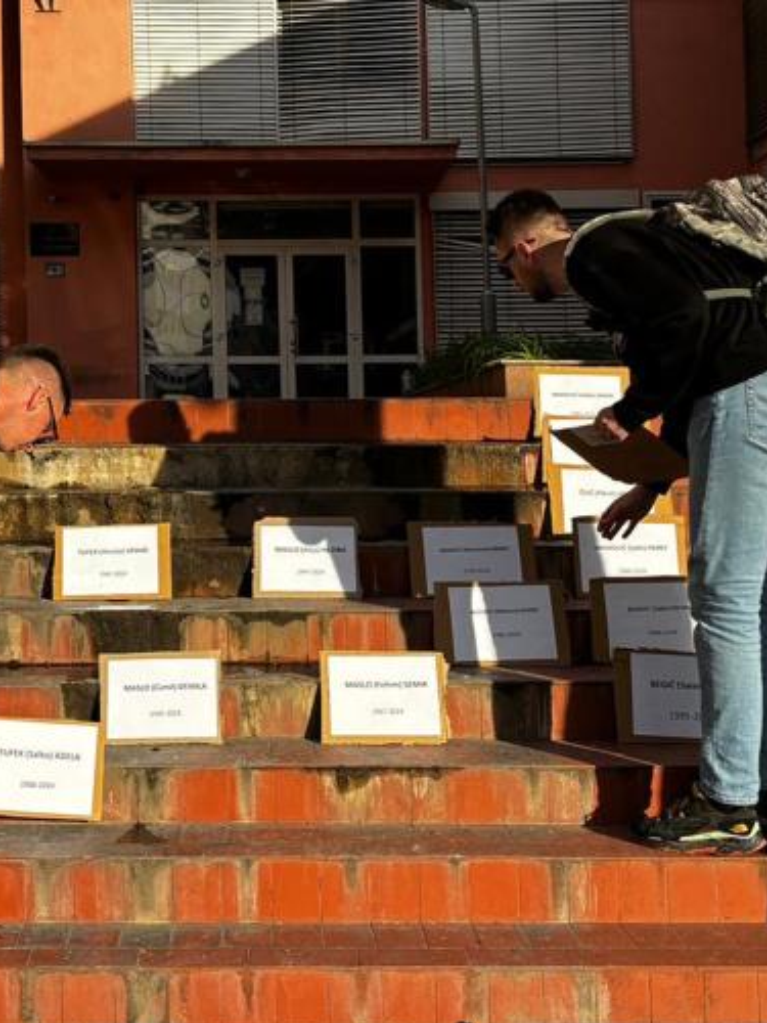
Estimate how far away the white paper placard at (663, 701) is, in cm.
472.3
